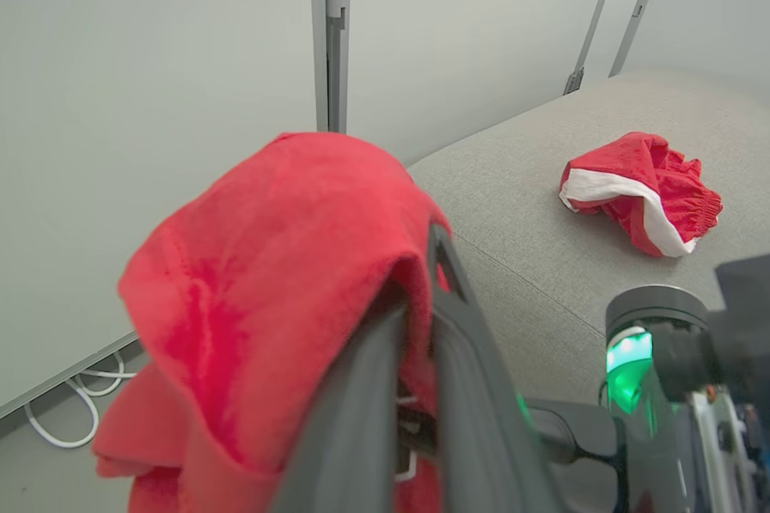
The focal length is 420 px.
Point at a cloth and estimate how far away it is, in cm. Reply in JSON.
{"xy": [629, 180], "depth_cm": 42.0}
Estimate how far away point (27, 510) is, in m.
0.503
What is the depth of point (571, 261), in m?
0.462
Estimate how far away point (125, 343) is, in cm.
64.1
